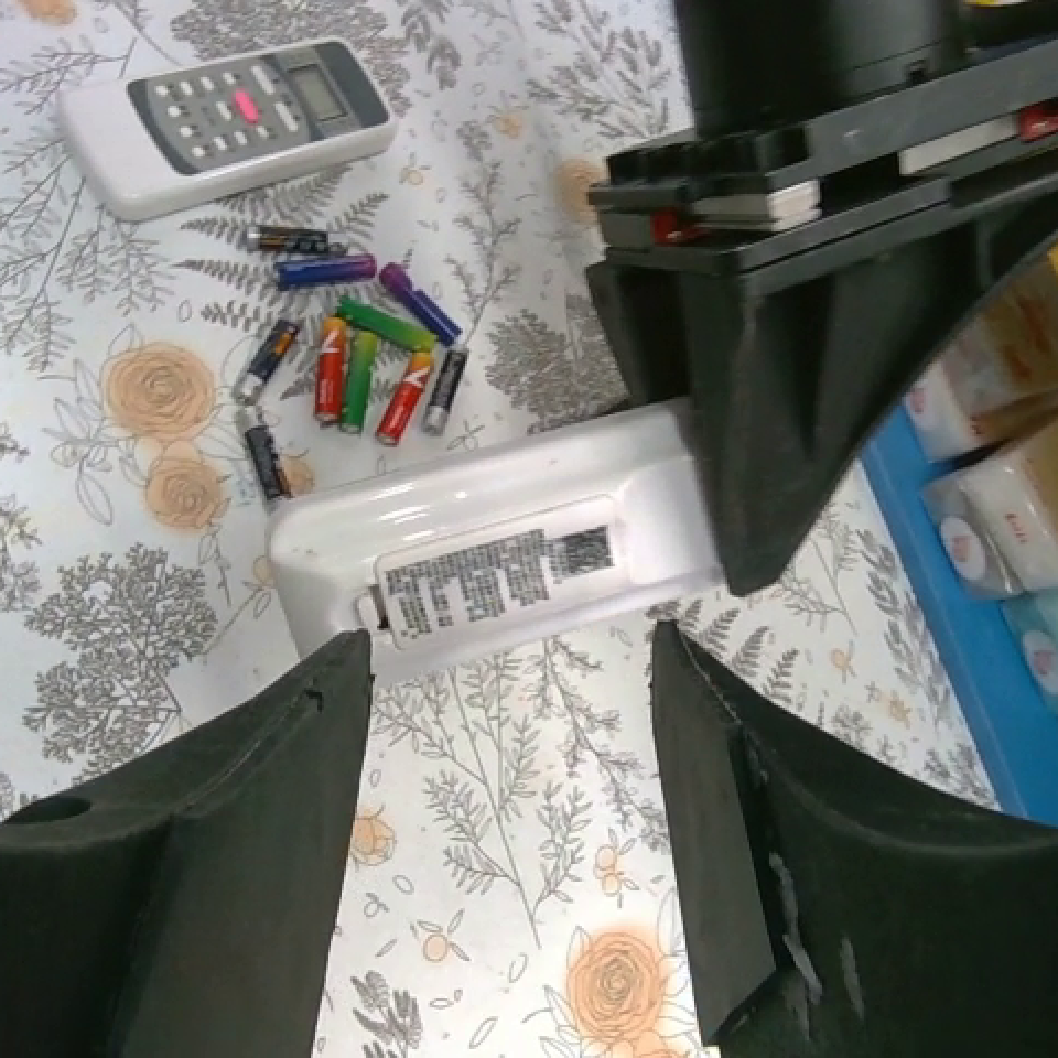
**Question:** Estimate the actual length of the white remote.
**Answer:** 13.1 centimetres

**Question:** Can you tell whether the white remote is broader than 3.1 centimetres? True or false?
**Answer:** True

